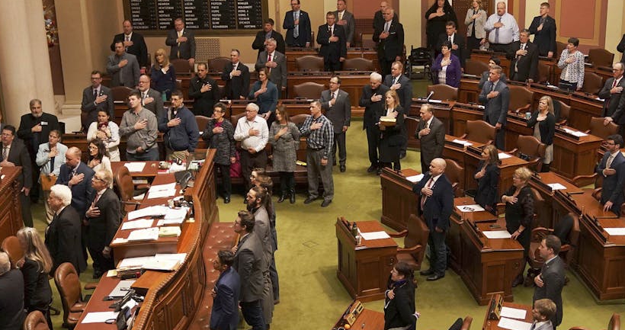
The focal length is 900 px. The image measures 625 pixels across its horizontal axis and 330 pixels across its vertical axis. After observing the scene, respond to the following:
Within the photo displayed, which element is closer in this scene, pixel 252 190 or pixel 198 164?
pixel 252 190

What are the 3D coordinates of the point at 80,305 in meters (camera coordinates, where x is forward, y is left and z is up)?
(8.93, 2.22, -1.35)

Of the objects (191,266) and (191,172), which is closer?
(191,266)

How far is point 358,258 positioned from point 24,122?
5337 millimetres

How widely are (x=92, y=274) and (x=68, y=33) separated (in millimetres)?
7378

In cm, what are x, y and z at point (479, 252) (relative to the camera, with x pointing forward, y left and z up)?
(1014, -189, -100)

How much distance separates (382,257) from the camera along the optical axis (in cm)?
1033

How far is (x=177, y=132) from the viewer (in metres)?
12.8

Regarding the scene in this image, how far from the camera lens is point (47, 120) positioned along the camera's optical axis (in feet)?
42.1

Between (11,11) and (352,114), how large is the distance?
20.3ft

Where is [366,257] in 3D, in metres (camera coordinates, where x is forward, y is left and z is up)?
(10.27, -0.62, -1.06)

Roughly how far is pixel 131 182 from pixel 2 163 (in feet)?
5.29

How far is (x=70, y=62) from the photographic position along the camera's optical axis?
17.1m

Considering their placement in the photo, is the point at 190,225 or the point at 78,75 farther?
the point at 78,75

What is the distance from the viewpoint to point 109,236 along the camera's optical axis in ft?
34.0

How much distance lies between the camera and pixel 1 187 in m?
10.2

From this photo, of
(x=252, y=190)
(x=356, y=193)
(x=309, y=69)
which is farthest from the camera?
(x=309, y=69)

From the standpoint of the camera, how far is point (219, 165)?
13.3m

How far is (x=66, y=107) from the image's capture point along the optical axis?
1723 cm

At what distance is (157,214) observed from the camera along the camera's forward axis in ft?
32.7

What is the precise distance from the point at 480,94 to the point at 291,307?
5.28m

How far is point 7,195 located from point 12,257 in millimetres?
1252

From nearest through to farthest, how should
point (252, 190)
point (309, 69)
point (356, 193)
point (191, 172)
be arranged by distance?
point (252, 190) → point (191, 172) → point (356, 193) → point (309, 69)
